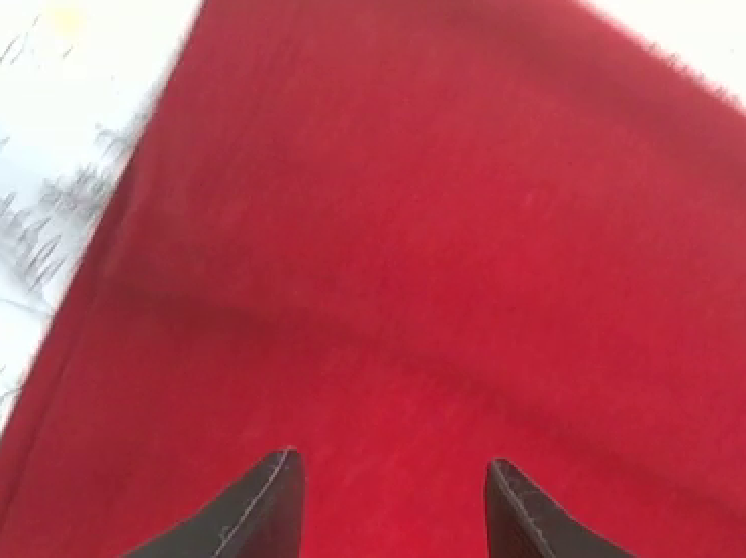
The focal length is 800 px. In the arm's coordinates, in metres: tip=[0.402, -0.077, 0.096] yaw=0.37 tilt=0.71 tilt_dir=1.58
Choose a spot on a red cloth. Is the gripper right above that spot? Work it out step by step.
Red cloth: pixel (431, 231)
Spot straight below the gripper: (310, 384)
Gap right in the picture ~ 0.035 m
Gap up in the picture ~ 0.042 m
Picture right, in the arm's axes = (cos(yaw), sin(yaw)) = (cos(0.37), sin(0.37)) = (0.932, 0.362)
Picture up, in the arm's axes = (-sin(yaw), cos(yaw)) = (-0.362, 0.932)
Move = gap right * picture right + gap up * picture up = 0.035 * (0.932, 0.362) + 0.042 * (-0.362, 0.932) = (0.017, 0.052) m
Goal = tip + move = (0.402, -0.077) + (0.017, 0.052) = (0.419, -0.025) m
Distance to move = sqrt(0.017**2 + 0.052**2) = 0.055 m
Lined up (within 0.02 m)? 0.055 >= 0.02, so no
